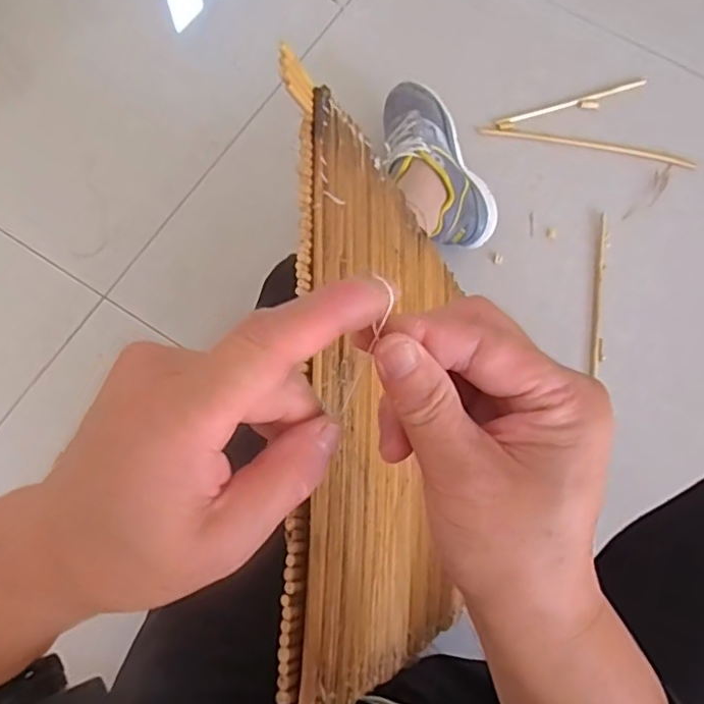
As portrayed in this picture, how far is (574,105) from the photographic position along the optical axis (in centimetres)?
93.3

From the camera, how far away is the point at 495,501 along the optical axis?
0.190 meters

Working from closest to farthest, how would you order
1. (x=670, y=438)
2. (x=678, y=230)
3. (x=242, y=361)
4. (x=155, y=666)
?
(x=242, y=361), (x=155, y=666), (x=670, y=438), (x=678, y=230)

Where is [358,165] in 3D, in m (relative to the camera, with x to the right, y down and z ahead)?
(0.005, -0.142, 0.463)

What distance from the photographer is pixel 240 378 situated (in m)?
0.173

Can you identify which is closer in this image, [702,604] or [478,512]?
[478,512]

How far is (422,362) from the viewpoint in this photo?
193mm

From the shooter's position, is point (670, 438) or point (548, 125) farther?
point (548, 125)

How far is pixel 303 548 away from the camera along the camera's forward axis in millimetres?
338

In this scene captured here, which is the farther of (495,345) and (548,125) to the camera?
(548,125)

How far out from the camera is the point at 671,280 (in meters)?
0.875

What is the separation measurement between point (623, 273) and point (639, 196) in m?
0.127

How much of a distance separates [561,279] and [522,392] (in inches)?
28.57

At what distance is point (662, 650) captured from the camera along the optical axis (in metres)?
0.443

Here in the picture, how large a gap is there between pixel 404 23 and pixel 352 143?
65.5 cm

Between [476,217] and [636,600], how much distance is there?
502 mm

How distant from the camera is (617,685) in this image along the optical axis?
212mm

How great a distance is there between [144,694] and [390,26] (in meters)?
0.971

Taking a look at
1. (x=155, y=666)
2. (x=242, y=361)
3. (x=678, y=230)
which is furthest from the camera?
(x=678, y=230)

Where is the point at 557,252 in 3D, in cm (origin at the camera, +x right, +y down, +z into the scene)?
(29.9, -14.5, 87.7)

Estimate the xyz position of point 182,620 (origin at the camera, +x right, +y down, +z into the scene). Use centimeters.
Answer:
(-13.0, 20.7, 46.5)

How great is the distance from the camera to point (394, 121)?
0.868 metres

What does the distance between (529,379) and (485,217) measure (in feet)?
2.141
